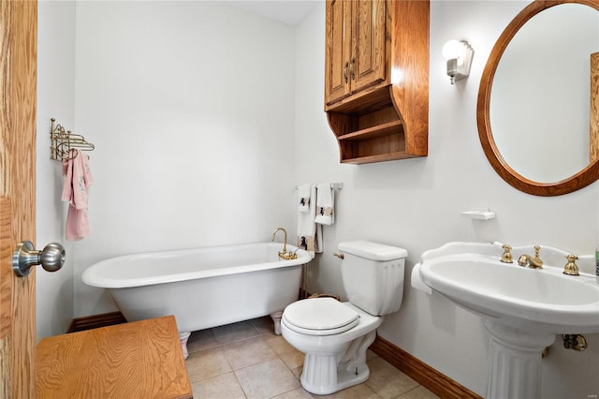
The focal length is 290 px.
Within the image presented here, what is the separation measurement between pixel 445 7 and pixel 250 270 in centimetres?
204

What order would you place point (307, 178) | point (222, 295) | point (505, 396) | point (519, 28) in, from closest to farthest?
point (505, 396) < point (519, 28) < point (222, 295) < point (307, 178)

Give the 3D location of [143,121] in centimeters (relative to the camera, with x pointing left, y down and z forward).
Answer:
(136, -68, 255)

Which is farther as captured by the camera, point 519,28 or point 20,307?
point 519,28

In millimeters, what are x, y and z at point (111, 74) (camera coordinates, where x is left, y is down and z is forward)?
(1560, -1039, 2434)

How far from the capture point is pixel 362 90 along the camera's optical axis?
1.82m

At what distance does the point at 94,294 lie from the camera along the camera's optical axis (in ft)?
7.81

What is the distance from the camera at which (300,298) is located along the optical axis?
2.96 metres

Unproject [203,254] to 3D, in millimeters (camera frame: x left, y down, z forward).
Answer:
(880, 502, 2686)

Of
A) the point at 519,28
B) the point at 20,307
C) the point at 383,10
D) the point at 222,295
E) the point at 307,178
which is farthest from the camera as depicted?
the point at 307,178

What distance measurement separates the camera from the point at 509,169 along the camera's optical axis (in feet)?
4.45

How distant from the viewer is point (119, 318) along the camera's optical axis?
8.14ft

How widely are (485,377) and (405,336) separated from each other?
51cm

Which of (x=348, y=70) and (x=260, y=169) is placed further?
(x=260, y=169)

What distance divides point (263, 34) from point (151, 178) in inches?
73.5

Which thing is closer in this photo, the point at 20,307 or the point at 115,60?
the point at 20,307

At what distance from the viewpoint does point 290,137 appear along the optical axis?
323cm

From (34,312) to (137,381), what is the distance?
75 centimetres

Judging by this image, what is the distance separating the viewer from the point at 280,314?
238 centimetres

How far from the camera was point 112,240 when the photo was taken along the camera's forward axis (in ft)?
7.98

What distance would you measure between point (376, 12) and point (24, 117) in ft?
5.74

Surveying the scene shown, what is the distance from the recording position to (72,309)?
2293mm

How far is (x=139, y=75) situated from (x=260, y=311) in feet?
7.36
